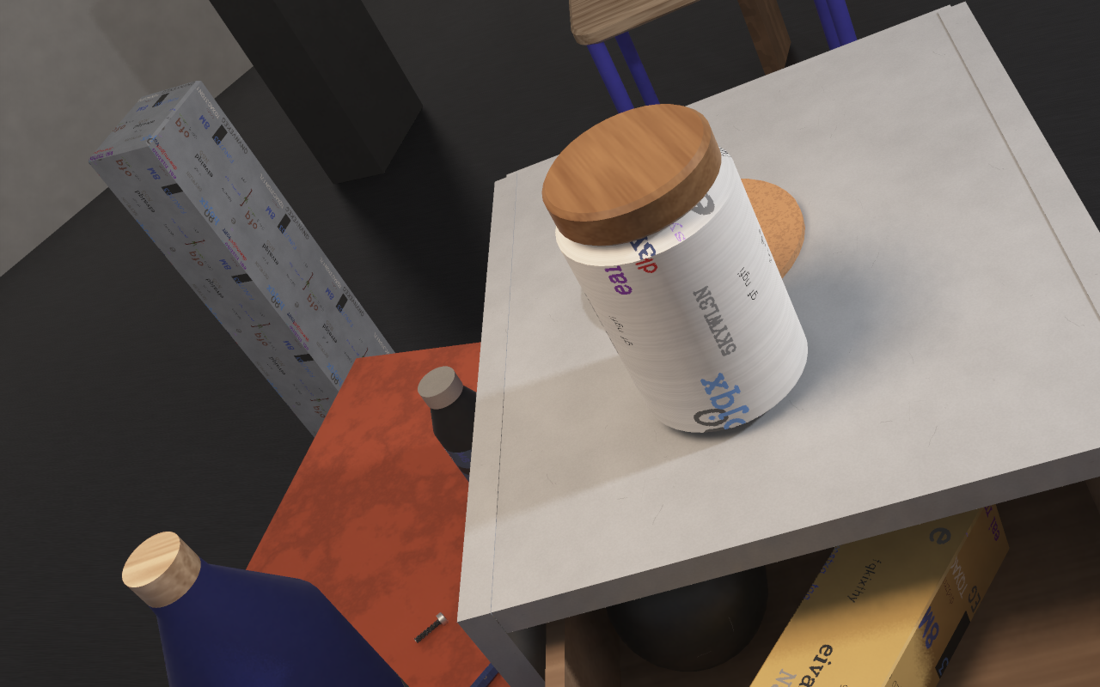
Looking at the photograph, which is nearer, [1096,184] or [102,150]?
[102,150]

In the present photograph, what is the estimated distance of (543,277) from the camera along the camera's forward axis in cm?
59.3

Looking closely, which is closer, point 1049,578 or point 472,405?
point 1049,578

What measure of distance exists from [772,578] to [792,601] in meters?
0.016

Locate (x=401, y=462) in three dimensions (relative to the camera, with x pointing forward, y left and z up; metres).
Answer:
(1.015, 0.126, -0.101)

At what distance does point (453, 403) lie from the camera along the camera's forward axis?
85.2cm

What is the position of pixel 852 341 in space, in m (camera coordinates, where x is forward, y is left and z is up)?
(0.469, -0.119, 0.001)

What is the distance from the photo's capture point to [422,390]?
0.853 meters

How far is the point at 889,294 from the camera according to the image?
1.573ft

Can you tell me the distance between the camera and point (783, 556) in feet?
1.394

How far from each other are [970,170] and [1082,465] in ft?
0.545

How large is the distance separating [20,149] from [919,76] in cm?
340.4

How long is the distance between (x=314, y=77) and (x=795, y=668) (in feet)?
8.260

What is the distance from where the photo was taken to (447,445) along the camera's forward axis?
2.847ft

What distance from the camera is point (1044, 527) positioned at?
47.7 cm

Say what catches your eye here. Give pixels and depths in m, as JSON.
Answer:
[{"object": "bolt", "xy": [432, 627], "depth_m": 0.855}]

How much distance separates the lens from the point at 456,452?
87.0 cm

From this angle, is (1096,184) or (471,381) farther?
(1096,184)
